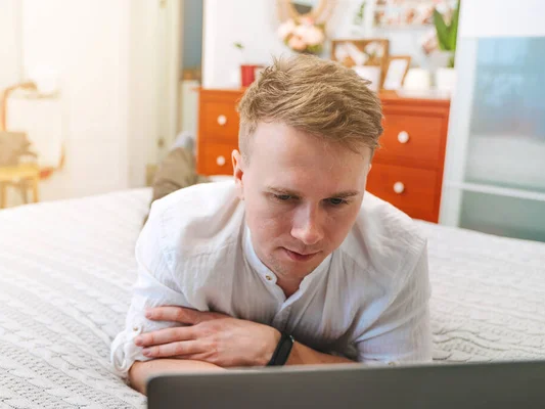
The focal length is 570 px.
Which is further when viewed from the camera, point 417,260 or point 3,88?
point 3,88

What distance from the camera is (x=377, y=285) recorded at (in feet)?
3.38

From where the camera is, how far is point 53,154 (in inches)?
151

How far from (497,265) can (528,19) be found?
128 centimetres

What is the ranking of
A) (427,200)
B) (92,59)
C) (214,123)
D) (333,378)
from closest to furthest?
(333,378) < (427,200) < (214,123) < (92,59)

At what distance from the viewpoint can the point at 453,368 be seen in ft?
1.18

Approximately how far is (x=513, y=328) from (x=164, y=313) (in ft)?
2.38

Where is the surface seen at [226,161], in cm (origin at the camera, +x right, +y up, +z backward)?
(-26, 24, -319)

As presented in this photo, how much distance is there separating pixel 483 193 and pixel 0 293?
79.5 inches

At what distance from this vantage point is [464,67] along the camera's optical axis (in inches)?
98.9

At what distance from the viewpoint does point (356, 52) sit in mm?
3205

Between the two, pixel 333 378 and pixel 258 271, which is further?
pixel 258 271

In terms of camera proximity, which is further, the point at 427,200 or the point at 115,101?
the point at 115,101

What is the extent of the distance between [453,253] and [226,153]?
5.82 ft

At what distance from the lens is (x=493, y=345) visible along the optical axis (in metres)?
1.14

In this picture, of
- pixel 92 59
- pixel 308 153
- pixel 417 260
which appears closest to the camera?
pixel 308 153

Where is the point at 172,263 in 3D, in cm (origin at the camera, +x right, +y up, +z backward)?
(-18, -11, -102)

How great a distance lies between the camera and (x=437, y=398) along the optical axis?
0.35 metres

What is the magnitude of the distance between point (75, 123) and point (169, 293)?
127 inches

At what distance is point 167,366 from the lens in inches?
38.8

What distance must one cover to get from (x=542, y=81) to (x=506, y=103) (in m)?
0.16

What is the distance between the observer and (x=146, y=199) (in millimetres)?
2175

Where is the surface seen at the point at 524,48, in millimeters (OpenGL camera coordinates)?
(1041, 646, -2381)
